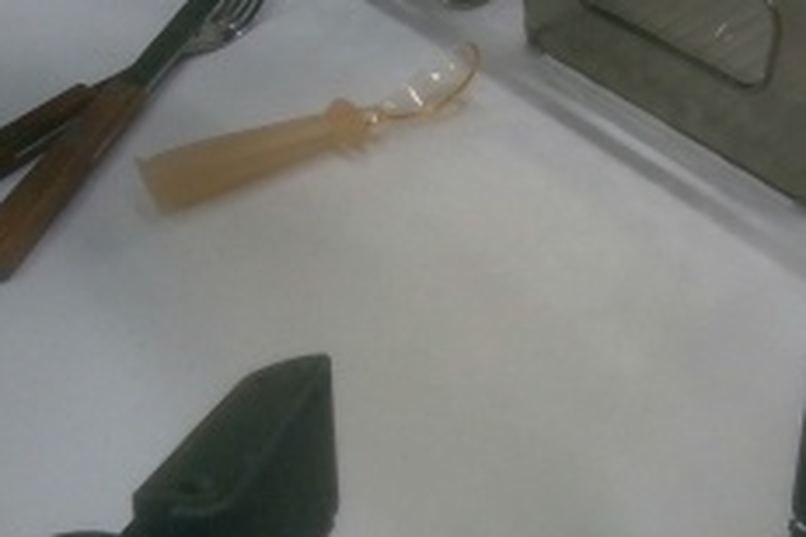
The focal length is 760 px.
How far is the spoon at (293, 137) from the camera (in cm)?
28.6
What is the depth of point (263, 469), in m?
0.072
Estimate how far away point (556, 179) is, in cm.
26.2
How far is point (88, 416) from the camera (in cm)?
21.5
